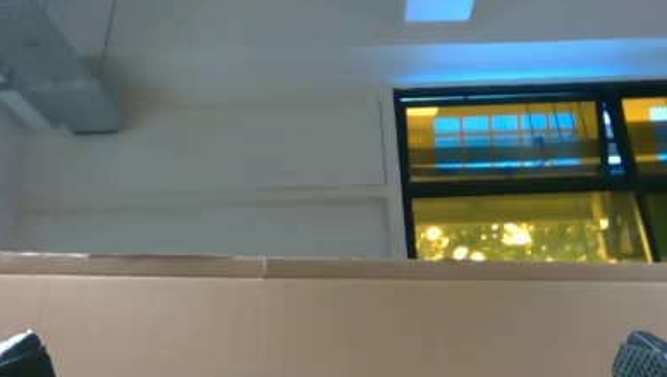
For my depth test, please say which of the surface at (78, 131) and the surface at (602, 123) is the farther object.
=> the surface at (78, 131)
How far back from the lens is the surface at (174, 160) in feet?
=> around 9.3 ft
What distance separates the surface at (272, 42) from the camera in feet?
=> around 8.3 ft
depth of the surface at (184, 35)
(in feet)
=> around 8.5 ft
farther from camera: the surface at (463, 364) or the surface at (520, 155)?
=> the surface at (520, 155)
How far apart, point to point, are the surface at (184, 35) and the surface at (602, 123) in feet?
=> around 6.6 ft
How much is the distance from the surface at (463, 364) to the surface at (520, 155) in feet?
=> around 6.2 ft
